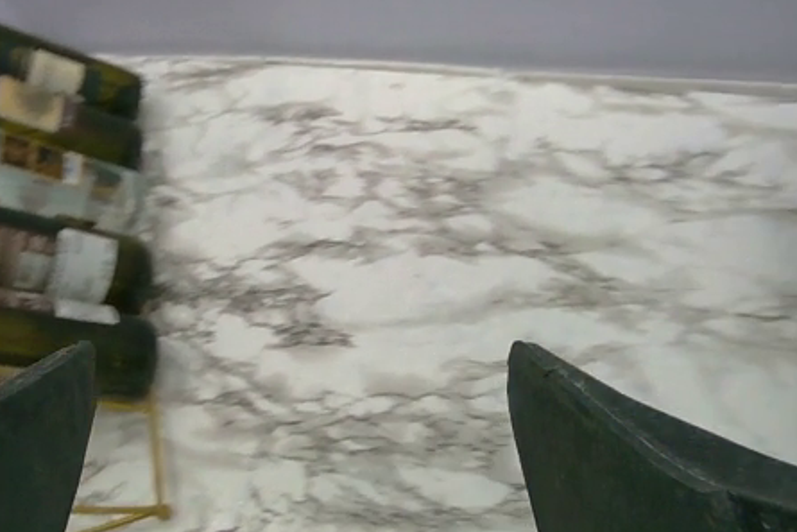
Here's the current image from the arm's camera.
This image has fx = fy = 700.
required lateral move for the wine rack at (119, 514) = left
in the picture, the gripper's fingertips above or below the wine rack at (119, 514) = above
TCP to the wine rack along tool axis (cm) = 11.7
